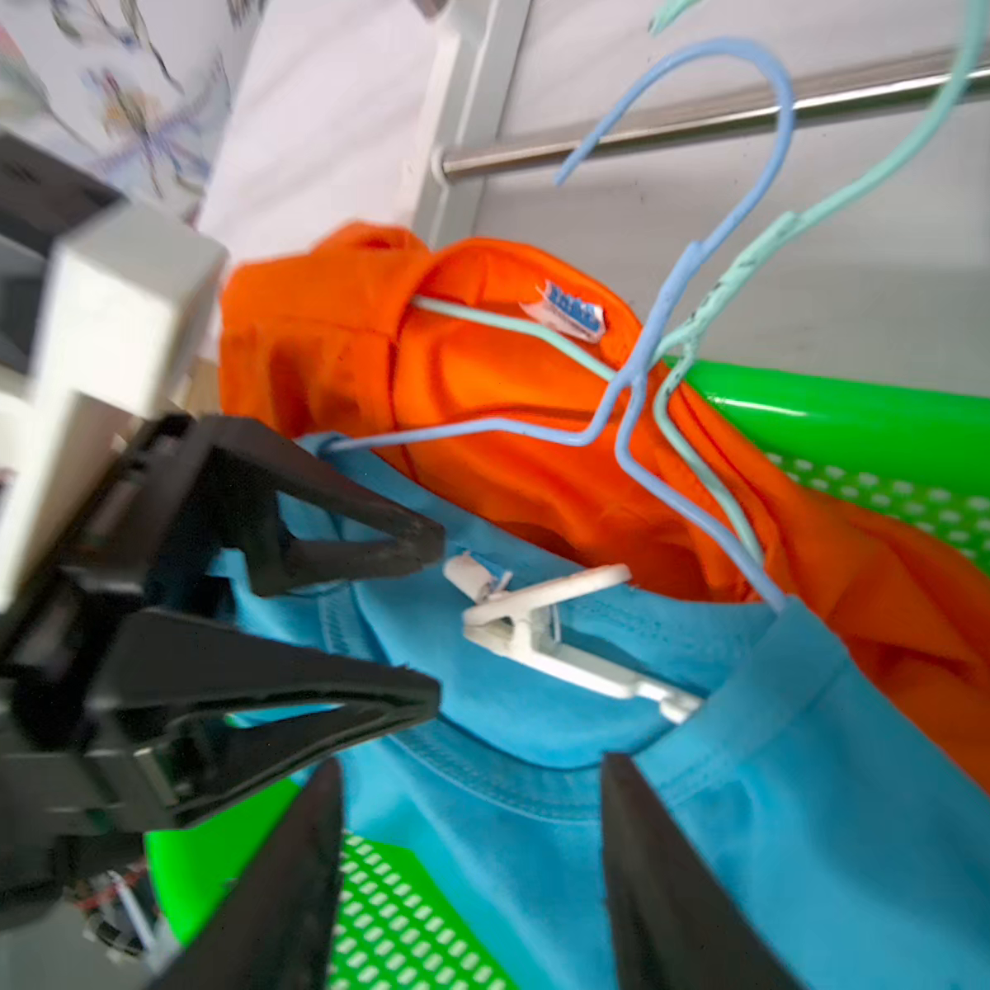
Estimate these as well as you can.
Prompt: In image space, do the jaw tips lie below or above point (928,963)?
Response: In the image, the jaw tips are above point (928,963).

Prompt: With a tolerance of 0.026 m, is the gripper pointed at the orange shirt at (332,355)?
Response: No

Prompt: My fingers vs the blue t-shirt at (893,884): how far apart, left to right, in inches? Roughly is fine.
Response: Something like 3 in right.

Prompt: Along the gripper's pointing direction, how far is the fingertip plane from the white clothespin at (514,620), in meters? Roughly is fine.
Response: 0.07 m or so.

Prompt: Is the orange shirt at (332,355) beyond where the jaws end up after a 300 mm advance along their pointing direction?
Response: No

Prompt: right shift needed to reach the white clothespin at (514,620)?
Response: Yes

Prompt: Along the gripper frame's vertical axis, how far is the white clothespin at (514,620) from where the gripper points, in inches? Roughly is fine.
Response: The gripper should go 1 in down.

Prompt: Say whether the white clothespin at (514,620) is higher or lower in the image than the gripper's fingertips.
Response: In the image, the white clothespin at (514,620) appears higher than the gripper's fingertips.

